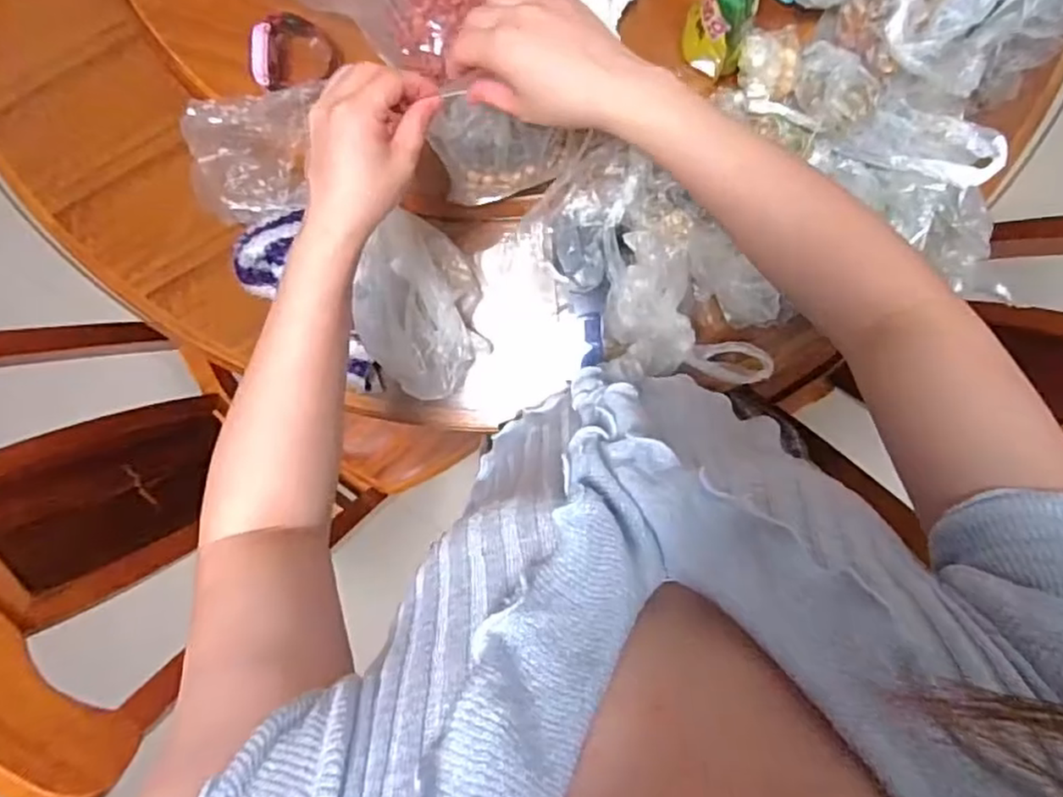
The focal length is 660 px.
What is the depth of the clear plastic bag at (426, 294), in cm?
61.8
